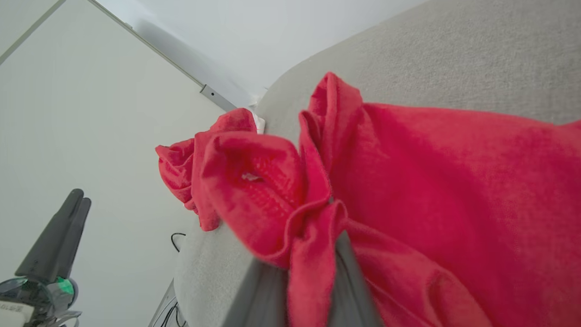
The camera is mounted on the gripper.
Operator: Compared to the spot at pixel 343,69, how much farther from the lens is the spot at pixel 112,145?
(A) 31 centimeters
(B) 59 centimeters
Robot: (B) 59 centimeters
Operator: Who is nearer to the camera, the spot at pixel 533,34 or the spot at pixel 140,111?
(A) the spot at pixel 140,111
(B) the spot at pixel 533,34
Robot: (B) the spot at pixel 533,34
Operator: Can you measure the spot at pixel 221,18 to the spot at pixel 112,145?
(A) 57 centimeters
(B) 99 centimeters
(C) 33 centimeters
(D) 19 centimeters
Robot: (A) 57 centimeters
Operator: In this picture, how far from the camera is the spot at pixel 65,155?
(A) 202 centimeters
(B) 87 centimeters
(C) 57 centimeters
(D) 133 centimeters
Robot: (B) 87 centimeters
